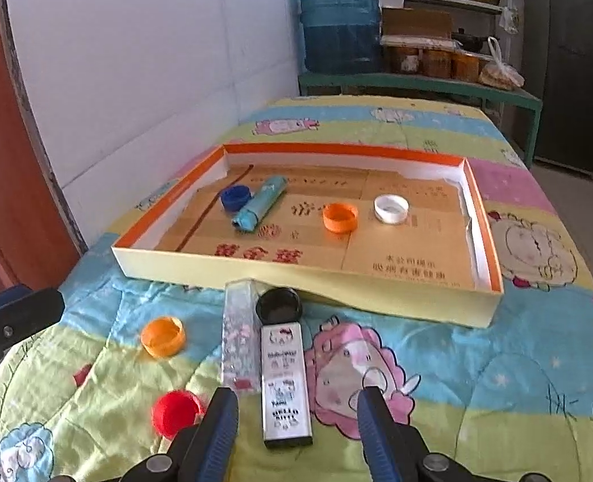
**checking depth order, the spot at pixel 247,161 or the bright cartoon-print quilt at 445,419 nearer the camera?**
The bright cartoon-print quilt at 445,419.

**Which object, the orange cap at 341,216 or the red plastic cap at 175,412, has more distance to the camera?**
The orange cap.

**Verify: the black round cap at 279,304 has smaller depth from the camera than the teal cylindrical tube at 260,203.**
Yep.

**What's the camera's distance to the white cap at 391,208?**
31.8 cm.

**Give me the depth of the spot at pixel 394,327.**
21.4 cm.

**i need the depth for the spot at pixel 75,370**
20.7 cm.

